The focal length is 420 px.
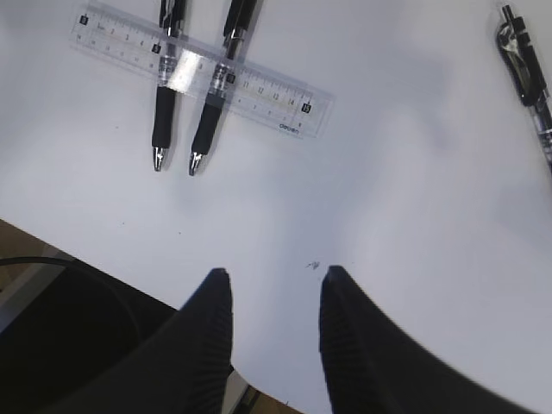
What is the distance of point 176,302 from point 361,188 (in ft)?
0.491

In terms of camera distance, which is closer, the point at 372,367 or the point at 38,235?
the point at 372,367

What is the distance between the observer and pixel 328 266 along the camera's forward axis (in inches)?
10.98

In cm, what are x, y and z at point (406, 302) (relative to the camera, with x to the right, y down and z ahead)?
(8.3, 7.2, 27.5)

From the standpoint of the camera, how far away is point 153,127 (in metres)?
0.275

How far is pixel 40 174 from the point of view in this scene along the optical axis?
0.298 meters

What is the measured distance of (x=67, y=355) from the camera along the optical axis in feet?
1.655

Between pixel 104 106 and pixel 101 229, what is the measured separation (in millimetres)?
85

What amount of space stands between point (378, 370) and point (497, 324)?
240 millimetres

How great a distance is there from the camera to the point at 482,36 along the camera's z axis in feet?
0.821

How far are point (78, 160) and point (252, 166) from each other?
0.121 meters

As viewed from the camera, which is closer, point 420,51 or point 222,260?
point 420,51

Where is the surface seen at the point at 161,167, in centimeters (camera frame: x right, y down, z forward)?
(-7.8, -1.5, 28.5)

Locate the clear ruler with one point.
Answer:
(258, 90)

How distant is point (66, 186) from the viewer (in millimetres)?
296

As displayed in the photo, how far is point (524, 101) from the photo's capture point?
24.7cm

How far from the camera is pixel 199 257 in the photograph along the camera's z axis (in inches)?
11.42
